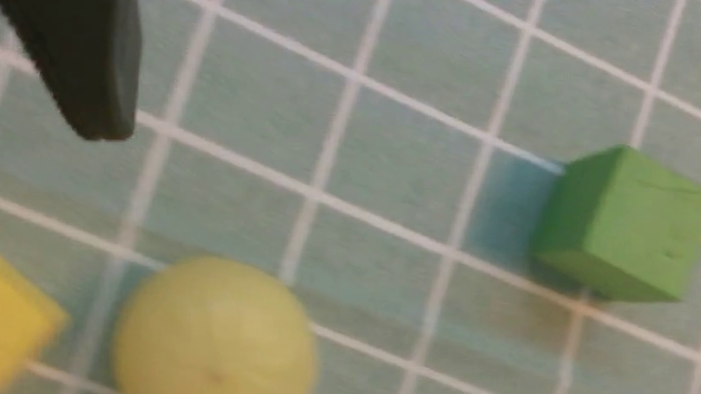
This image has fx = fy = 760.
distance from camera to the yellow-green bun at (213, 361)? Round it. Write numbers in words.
Twenty centimetres

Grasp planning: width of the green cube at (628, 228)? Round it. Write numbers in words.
Five centimetres

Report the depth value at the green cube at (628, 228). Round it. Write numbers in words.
Twenty-three centimetres

